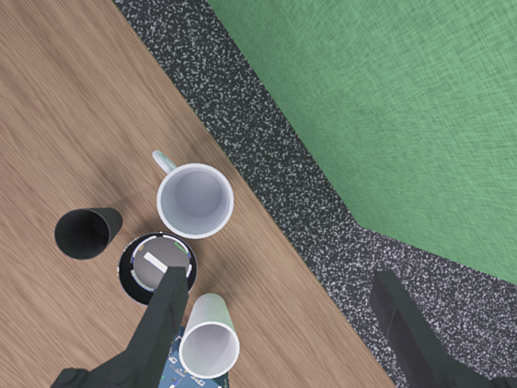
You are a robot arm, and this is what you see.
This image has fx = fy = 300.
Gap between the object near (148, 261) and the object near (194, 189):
23mm
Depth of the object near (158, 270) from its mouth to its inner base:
31mm
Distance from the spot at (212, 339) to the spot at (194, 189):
229mm
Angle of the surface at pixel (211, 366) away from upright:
6 deg
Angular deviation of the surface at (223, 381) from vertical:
0 deg
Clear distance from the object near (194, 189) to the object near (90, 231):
65mm
